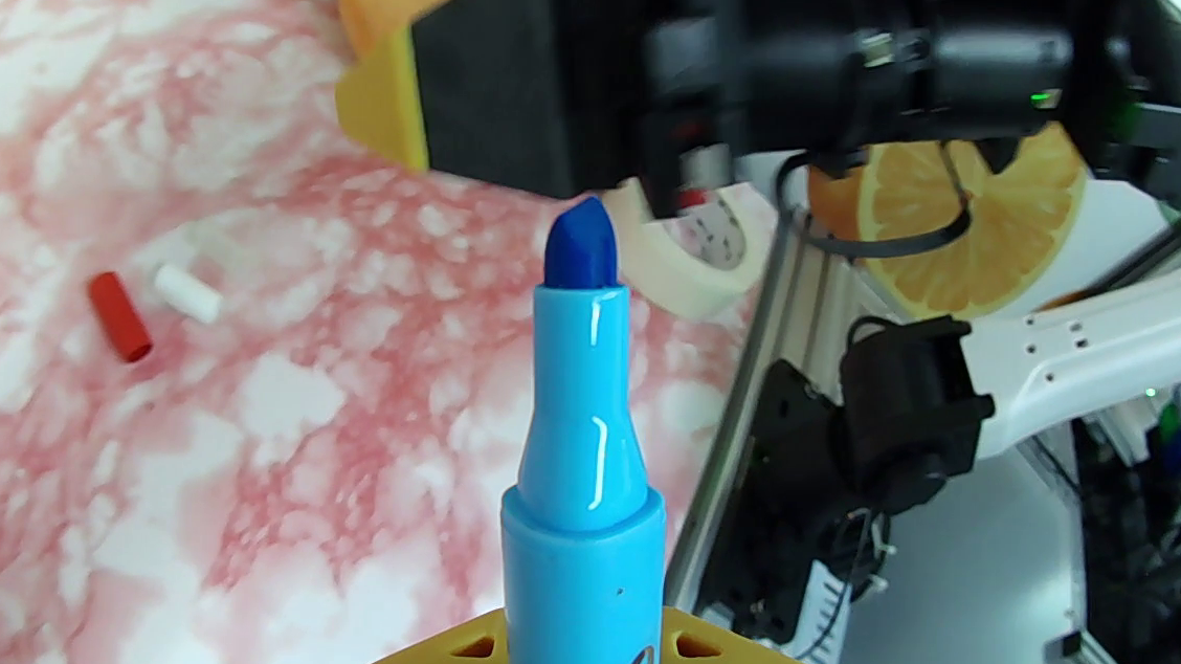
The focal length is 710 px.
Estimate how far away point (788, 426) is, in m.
0.443
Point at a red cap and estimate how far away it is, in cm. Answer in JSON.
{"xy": [115, 311], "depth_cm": 24.2}
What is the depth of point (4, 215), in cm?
23.5
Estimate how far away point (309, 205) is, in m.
0.342
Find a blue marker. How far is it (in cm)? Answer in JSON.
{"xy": [581, 519], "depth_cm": 5.5}
